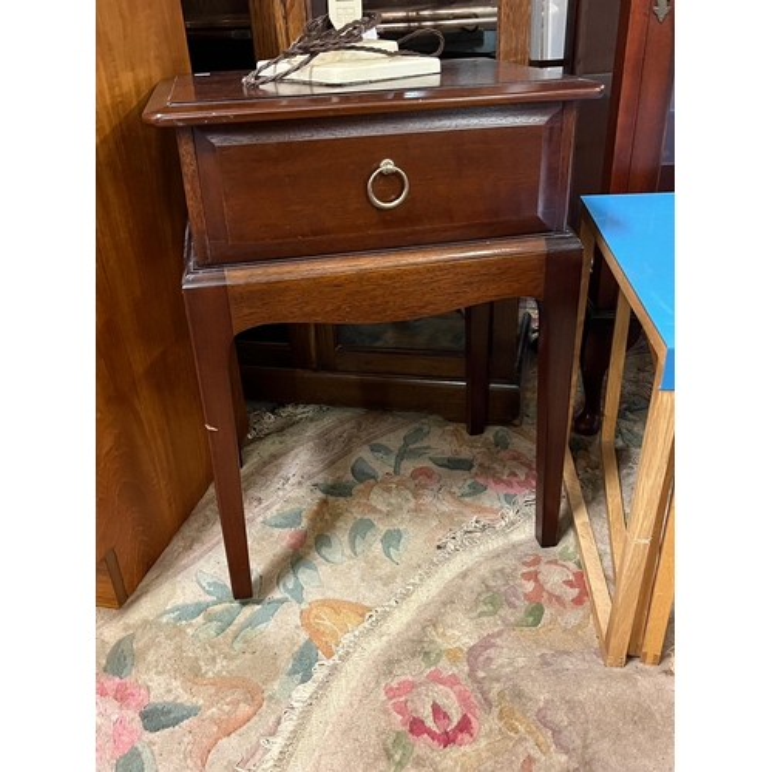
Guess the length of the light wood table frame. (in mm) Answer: 524 mm
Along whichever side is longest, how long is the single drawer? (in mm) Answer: 389 mm
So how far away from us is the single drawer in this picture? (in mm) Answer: 1165 mm
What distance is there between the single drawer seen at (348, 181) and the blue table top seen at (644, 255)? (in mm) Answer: 340 mm
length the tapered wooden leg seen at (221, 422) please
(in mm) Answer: 361 mm
